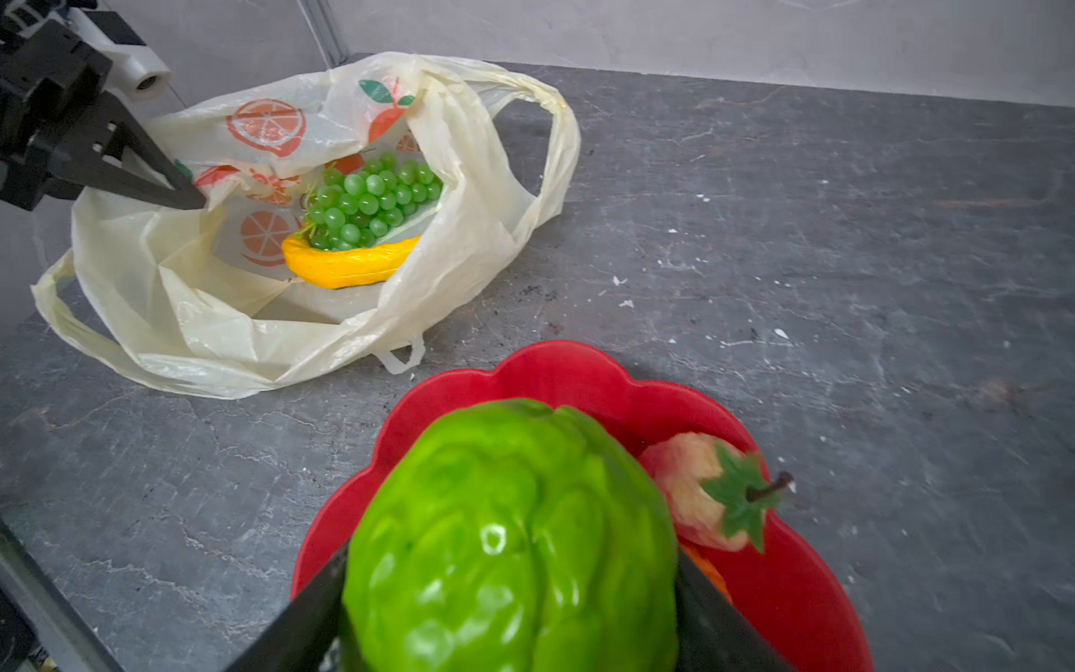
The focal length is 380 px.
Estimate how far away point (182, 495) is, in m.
0.281
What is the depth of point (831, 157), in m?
0.368
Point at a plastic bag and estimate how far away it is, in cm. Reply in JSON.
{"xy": [218, 325], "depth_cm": 25.4}
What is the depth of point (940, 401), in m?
0.240
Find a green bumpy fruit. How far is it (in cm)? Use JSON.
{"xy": [513, 556], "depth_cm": 6.3}
